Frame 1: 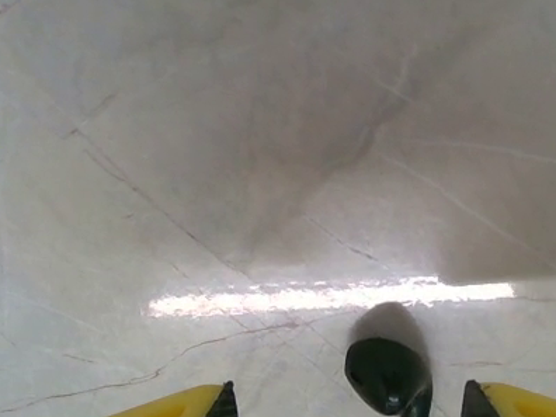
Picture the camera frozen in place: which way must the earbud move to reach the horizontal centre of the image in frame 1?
left

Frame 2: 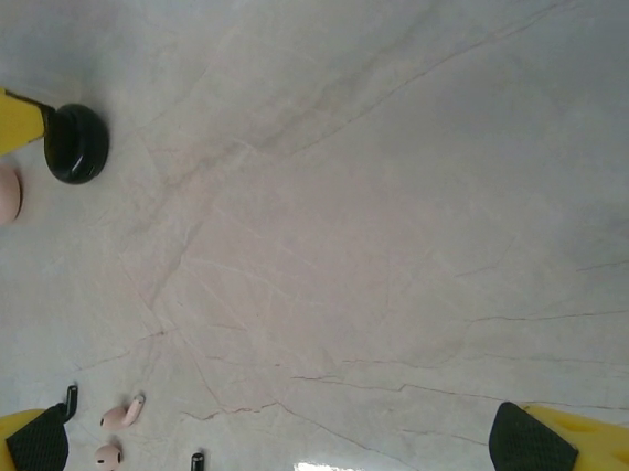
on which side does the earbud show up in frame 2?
left

